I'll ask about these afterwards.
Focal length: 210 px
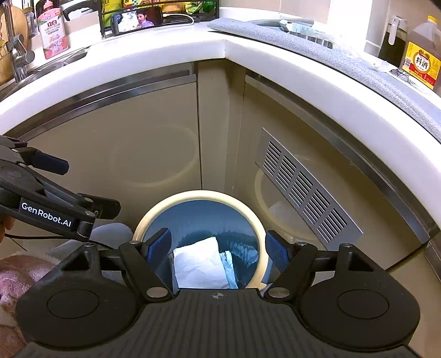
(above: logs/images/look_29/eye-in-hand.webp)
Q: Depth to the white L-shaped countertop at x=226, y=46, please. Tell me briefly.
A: About 11.3 in.
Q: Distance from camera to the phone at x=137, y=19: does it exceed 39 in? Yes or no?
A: No
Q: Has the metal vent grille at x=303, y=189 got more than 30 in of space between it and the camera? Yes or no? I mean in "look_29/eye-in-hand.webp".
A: No
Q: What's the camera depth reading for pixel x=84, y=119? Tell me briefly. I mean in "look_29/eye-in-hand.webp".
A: About 10.6 in.
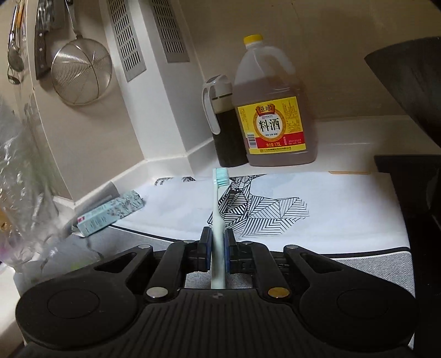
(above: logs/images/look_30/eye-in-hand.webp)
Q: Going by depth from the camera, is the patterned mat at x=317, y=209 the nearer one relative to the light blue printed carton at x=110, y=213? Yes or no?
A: Yes
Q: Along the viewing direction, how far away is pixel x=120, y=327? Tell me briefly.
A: Somewhere near 1.5 in.
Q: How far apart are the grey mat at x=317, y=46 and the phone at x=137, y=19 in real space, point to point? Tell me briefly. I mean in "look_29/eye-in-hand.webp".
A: Best guess: 21.8 in.
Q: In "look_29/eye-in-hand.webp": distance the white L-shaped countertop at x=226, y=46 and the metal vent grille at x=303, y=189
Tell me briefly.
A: Looks like 10.3 in.
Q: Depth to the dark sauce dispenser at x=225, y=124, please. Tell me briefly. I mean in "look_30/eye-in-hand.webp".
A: 15.7 in.
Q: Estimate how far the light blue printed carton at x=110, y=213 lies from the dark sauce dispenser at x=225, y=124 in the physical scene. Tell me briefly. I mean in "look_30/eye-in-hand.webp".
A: Around 10.9 in.
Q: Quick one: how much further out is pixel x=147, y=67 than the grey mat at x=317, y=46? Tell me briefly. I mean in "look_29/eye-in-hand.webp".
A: 2.2 in farther.
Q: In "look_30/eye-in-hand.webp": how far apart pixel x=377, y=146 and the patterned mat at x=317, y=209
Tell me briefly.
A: approx 10.4 in
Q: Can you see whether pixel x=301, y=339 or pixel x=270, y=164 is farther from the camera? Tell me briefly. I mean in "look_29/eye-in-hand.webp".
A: Pixel x=270, y=164 sits farther back.
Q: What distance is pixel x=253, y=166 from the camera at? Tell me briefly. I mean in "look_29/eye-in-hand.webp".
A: Pixel x=253, y=166 sits about 16.0 in away.
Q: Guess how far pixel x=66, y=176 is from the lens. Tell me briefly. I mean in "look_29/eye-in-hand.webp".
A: Looks like 12.2 in.
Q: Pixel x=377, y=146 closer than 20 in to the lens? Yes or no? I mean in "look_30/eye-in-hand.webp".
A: Yes
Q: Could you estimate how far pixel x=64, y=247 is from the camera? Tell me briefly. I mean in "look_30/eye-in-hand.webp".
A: It's 11.3 in away.
